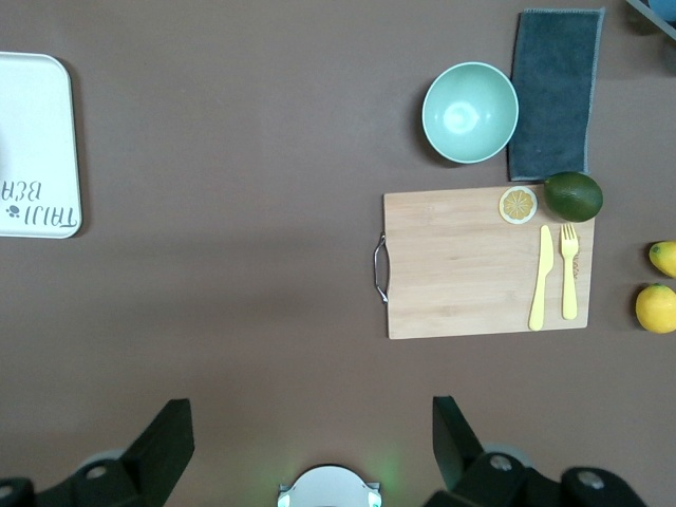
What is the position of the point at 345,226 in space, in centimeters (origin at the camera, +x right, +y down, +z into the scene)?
(0.9, -4.5, 64.0)

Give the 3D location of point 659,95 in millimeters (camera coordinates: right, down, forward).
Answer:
(478, -239, 606)

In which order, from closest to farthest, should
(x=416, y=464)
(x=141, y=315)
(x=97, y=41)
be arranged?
(x=97, y=41) → (x=141, y=315) → (x=416, y=464)

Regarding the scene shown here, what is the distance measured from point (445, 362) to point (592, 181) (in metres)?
0.356

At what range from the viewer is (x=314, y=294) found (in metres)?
0.661

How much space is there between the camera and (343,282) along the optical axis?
65.7 cm

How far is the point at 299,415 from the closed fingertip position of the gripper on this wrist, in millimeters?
584

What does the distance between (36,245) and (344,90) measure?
0.539m

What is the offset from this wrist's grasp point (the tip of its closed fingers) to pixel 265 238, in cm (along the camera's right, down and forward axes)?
(-10.6, -8.6, 47.8)

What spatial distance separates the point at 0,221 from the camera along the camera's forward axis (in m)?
0.629

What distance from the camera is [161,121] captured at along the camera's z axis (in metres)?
0.605

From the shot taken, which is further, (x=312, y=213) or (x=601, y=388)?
(x=601, y=388)

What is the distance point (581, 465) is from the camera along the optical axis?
0.729 m

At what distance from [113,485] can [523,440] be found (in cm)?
77.6

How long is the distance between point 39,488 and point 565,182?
100.9cm

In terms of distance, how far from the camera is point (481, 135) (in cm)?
59.7

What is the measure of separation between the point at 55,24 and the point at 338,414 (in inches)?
28.99

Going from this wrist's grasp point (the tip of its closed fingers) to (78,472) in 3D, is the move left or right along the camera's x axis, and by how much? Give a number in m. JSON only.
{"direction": "left", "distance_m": 0.055}

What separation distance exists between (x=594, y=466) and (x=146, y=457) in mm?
864

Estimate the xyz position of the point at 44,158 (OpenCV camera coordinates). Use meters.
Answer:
(-0.446, -0.145, 0.611)

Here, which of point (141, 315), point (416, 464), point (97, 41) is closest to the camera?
point (97, 41)

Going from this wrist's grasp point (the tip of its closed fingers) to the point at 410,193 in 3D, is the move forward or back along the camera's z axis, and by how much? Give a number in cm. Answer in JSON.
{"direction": "forward", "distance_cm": 46.0}

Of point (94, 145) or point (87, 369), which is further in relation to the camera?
point (87, 369)

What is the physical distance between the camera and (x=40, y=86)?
590 mm

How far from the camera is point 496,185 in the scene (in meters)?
0.631

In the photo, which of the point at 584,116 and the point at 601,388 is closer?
the point at 584,116

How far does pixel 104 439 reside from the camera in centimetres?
70.8
